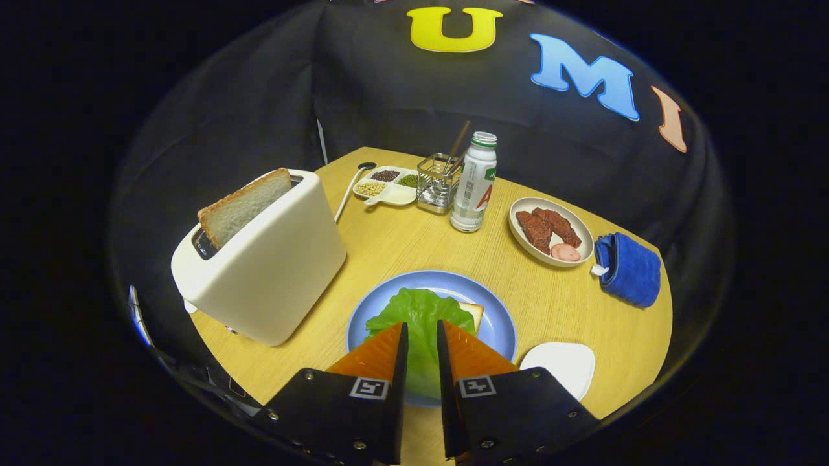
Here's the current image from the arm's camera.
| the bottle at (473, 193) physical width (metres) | 0.055 |
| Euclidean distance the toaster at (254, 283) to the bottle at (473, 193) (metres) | 0.338 |
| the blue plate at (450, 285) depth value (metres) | 0.280 |
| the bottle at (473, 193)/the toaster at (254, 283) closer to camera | toaster |
